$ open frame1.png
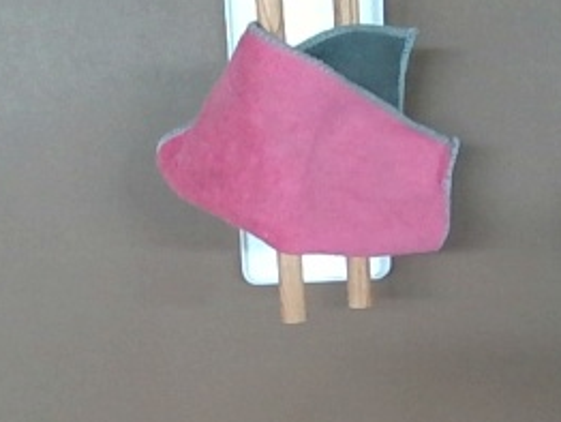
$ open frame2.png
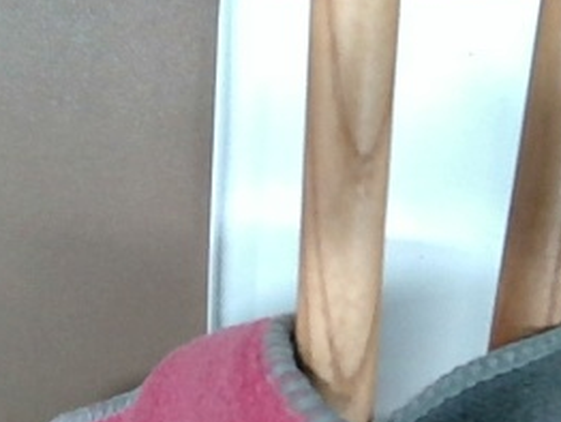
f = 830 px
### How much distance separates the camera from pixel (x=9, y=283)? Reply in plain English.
28.1 centimeters from the camera.

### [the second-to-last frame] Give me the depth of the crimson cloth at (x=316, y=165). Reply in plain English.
Somewhere near 47.2 centimeters.

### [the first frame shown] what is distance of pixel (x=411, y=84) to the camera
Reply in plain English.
I'd say 58.9 centimeters.

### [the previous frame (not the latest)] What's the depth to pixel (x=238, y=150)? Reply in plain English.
The depth is 47.1 centimeters.

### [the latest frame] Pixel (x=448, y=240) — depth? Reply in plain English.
About 26.7 centimeters from the camera.

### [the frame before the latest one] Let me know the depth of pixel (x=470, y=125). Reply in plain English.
59.0 centimeters, roughly.

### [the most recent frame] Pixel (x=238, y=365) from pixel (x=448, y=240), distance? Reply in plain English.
It's about 13.4 centimeters.

